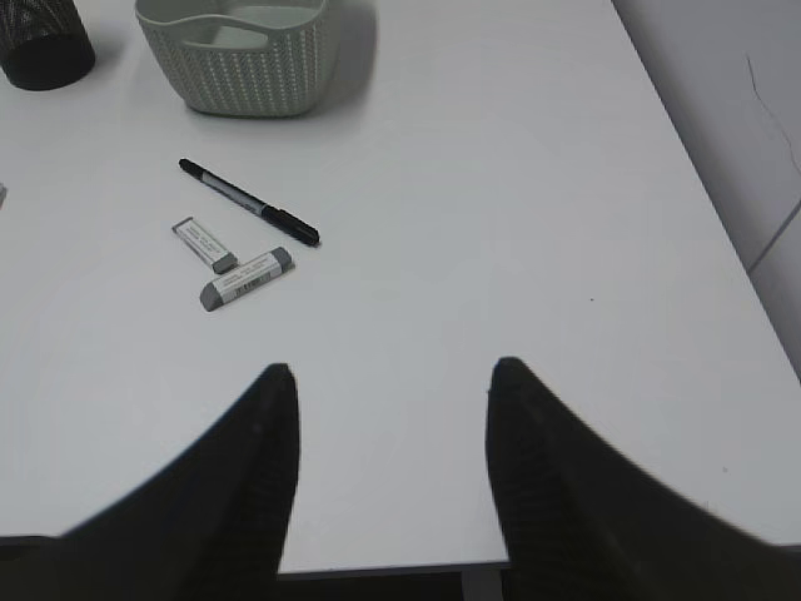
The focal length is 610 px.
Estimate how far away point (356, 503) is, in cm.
33.2
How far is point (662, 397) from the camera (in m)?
0.371
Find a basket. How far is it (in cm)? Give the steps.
Location: (235, 55)
Opposite edges: (157, 59), (336, 59)
Apparent span = 336 - 157 = 179 px
Real span: about 13.9 cm
Distance = focal length * real span / apparent span = 610 * 13.9 / 179 = 47.4 cm
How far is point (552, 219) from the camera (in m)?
0.458
